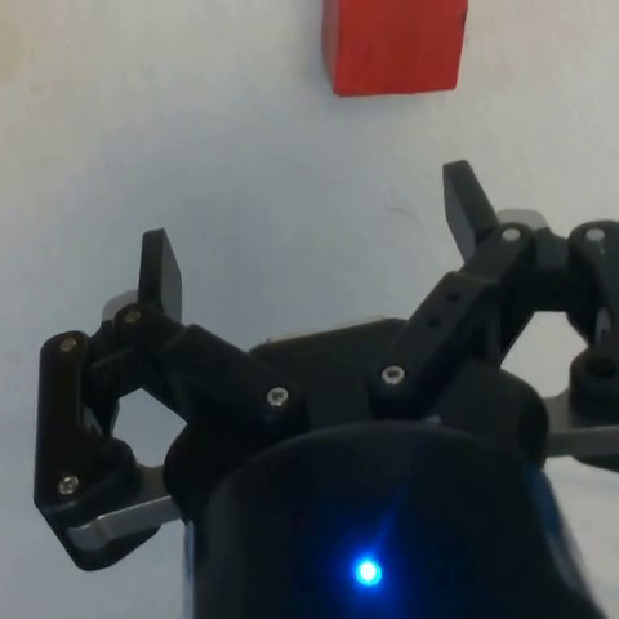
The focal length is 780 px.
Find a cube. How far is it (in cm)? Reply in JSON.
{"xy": [395, 45], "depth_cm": 30.3}
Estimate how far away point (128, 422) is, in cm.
51.1
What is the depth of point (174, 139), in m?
0.384
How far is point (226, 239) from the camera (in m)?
0.421
